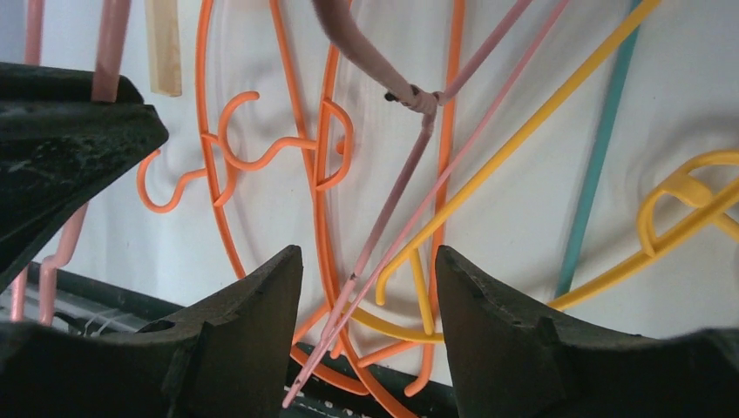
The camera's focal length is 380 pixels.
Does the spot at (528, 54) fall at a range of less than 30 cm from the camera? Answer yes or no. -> yes
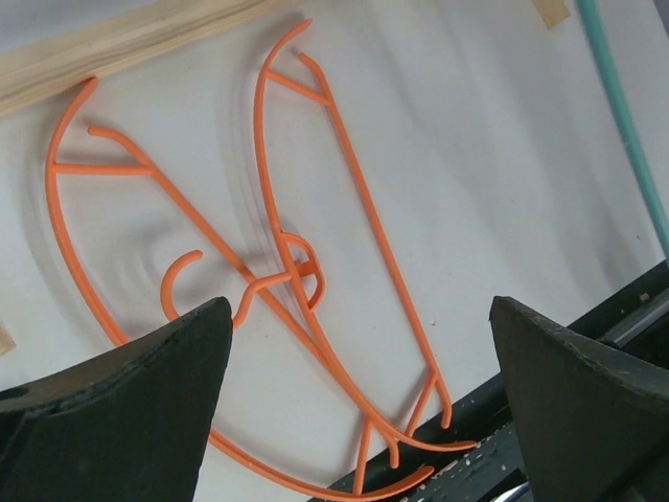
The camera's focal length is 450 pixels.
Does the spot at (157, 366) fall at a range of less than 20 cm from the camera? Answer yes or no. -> yes
